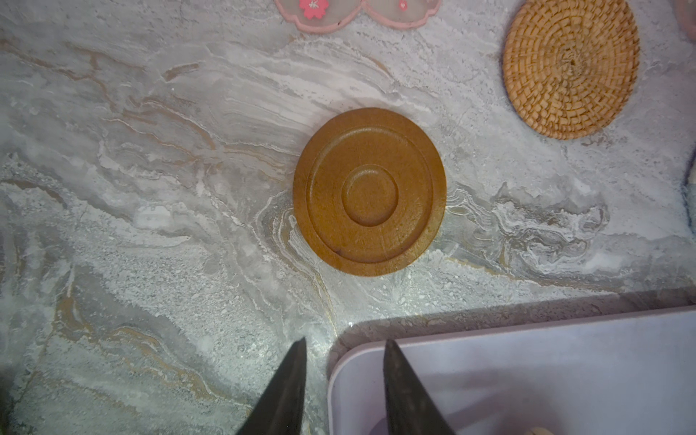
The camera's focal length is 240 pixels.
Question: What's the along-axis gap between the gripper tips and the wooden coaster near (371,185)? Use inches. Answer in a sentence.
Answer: To be level with the wooden coaster near (371,185), the gripper must still advance 4.0in.

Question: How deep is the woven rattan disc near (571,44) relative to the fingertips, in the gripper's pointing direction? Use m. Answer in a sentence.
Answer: The approach-axis offset between the TCP and the woven rattan disc near (571,44) is 0.151m.

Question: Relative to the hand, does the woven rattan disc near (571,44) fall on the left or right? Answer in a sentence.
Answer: To center on the woven rattan disc near (571,44), the arm must translate right.

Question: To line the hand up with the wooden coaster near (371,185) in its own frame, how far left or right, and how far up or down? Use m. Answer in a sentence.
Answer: The alignment correction needed for the wooden coaster near (371,185) in the end effector's frame is 0.018m to the right and 0.026m up.

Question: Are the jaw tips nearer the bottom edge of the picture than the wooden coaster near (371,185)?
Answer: Yes.

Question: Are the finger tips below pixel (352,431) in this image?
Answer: No.

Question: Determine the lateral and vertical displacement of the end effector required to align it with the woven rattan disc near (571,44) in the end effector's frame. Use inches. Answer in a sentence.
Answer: Aligning the claw with the woven rattan disc near (571,44) in the tool frame takes 6.6in to the right and 4.4in up.

